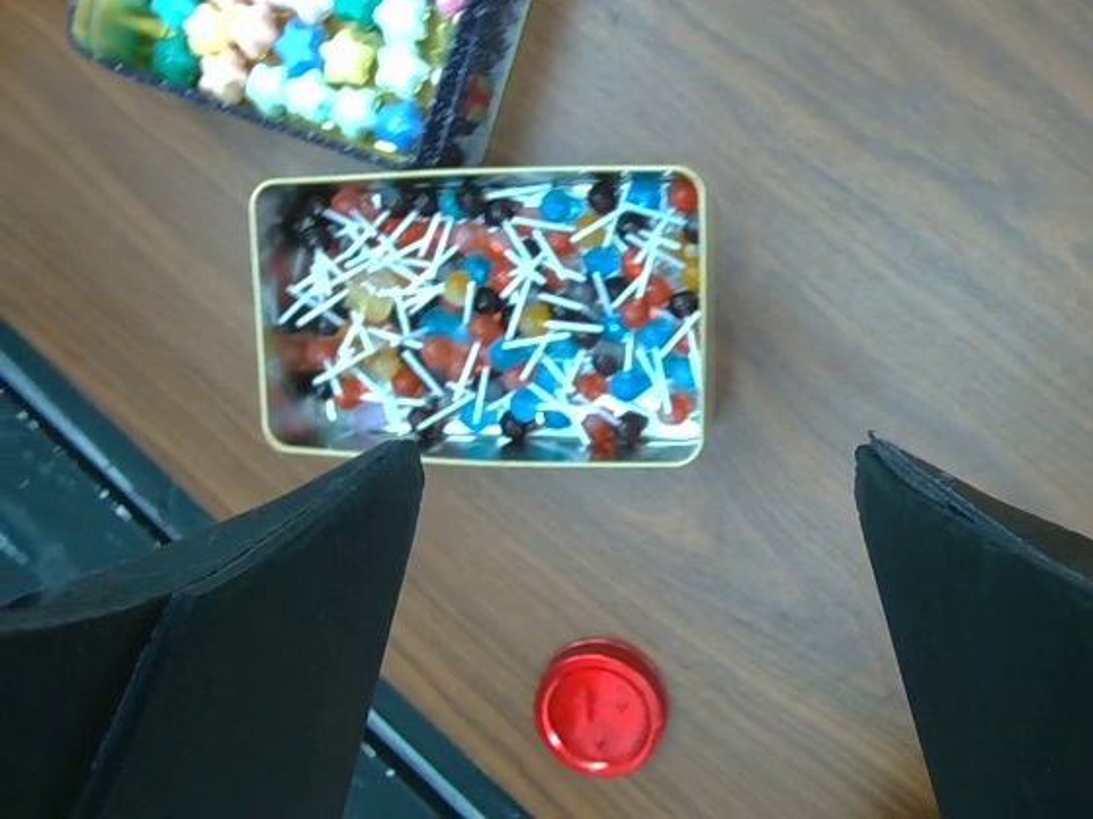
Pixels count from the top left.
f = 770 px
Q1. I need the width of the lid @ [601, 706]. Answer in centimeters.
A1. 6.2

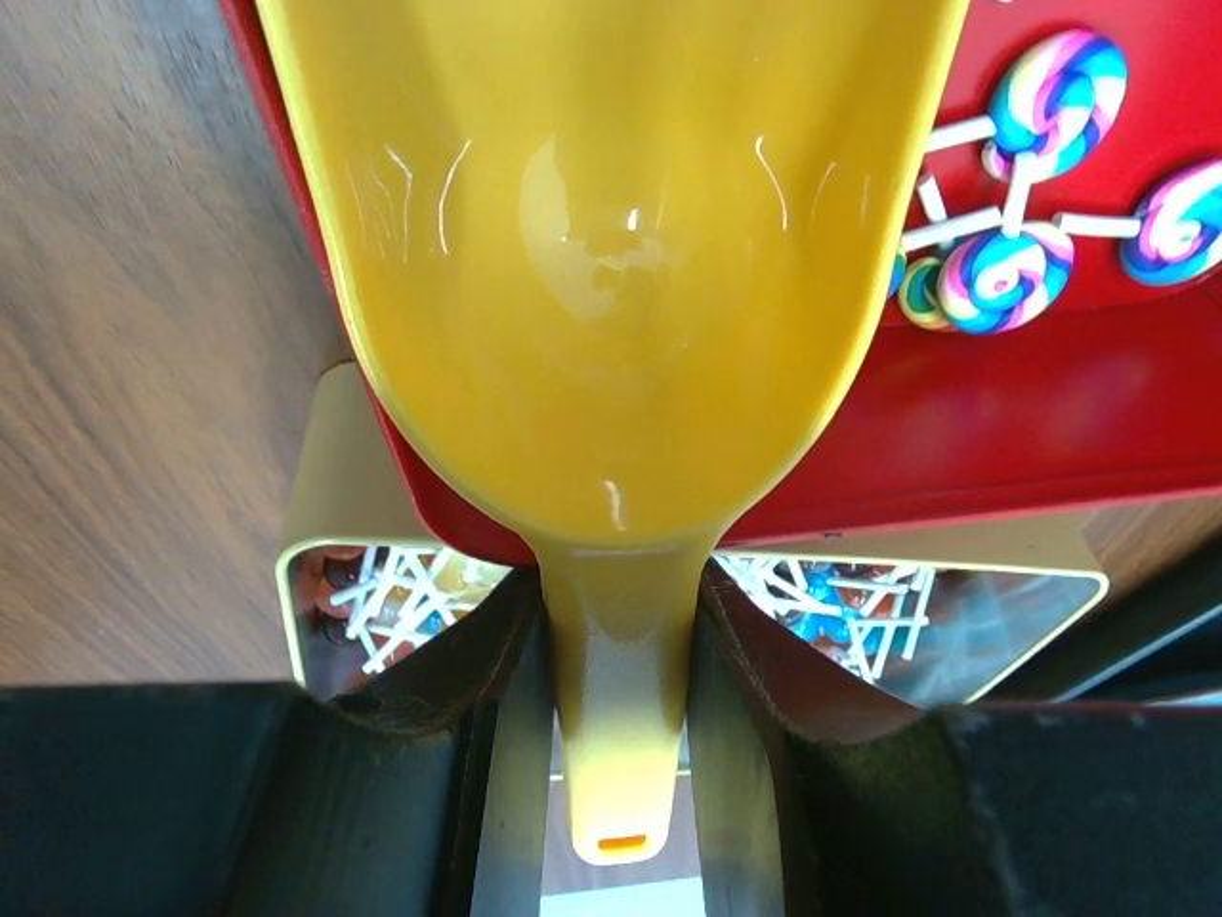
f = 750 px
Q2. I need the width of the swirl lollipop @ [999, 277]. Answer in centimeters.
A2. 2.6

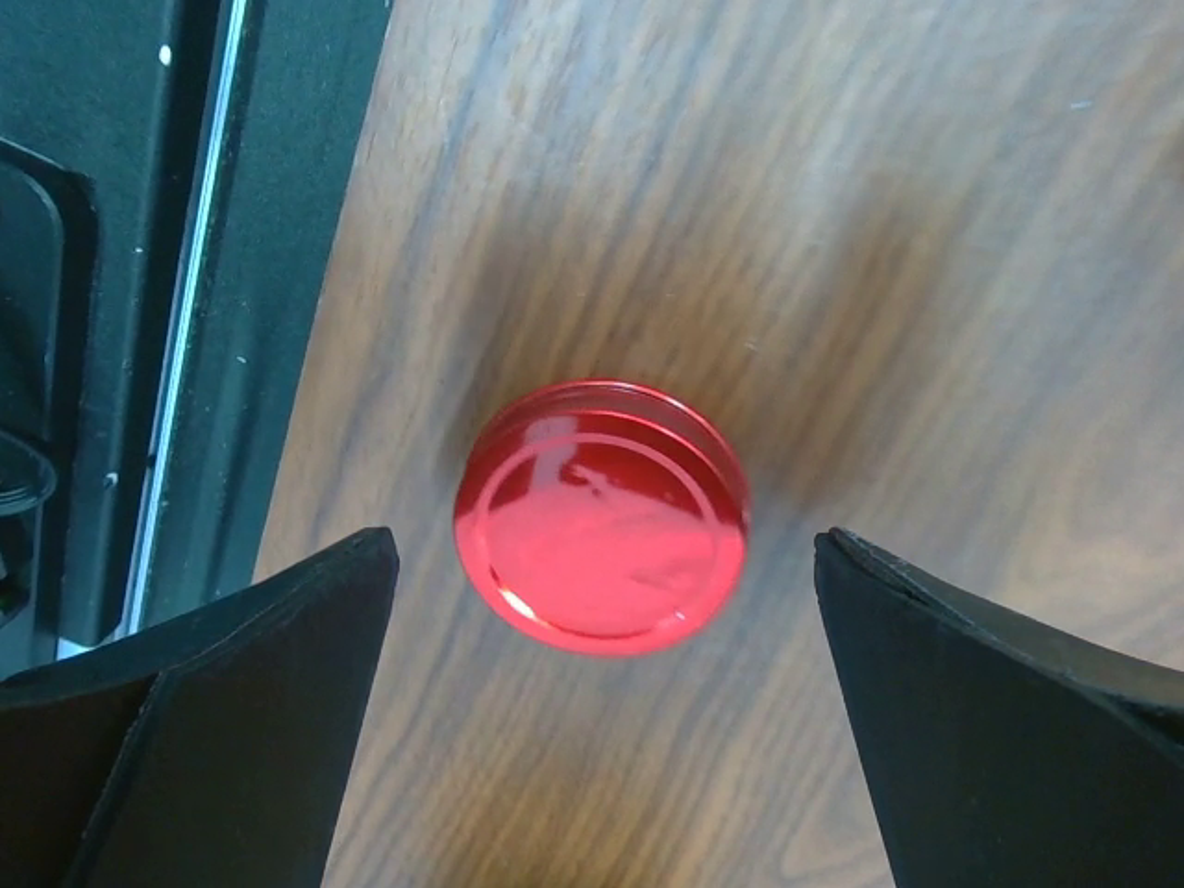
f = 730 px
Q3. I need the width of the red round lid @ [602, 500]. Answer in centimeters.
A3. 5.8

